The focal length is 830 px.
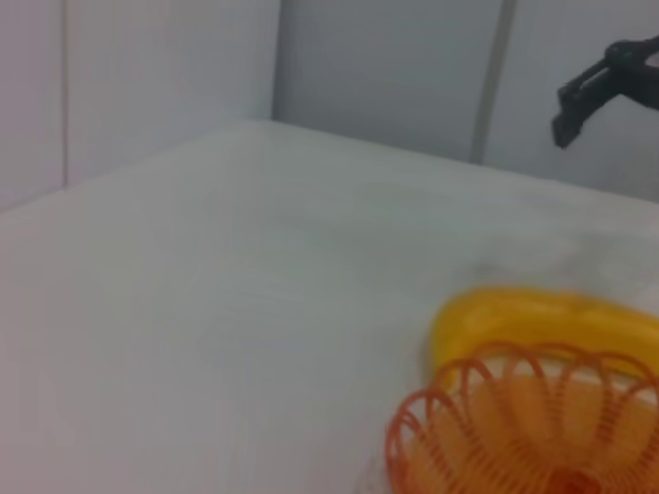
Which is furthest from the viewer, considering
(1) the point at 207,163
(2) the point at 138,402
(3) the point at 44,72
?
(1) the point at 207,163

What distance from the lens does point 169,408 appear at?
0.39 meters

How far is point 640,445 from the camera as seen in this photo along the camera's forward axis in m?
0.36

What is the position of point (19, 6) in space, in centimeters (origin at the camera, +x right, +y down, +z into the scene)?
(-20.5, -16.0, 54.4)

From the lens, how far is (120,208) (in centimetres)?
61.7

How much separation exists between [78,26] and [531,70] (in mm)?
436

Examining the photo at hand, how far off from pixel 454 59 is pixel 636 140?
0.624 feet

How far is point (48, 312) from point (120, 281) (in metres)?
0.06

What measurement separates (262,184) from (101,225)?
0.555 ft

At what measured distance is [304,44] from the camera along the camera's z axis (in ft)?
2.94

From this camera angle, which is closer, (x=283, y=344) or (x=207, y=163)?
(x=283, y=344)

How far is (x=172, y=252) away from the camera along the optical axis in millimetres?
554

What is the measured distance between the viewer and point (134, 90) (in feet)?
2.25

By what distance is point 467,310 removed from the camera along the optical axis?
45.1 centimetres

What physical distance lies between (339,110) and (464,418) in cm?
59.7

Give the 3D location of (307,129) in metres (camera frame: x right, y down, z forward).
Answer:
(-0.024, -0.127, 0.898)

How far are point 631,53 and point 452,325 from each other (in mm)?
204

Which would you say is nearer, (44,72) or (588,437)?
(588,437)

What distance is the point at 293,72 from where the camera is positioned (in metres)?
0.91

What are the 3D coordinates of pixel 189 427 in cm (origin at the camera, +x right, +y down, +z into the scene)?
(-6.3, 8.2, 37.6)

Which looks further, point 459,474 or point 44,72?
point 44,72

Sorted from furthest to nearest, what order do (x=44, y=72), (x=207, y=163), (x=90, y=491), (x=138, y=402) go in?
1. (x=207, y=163)
2. (x=44, y=72)
3. (x=138, y=402)
4. (x=90, y=491)

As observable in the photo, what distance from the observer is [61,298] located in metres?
0.48
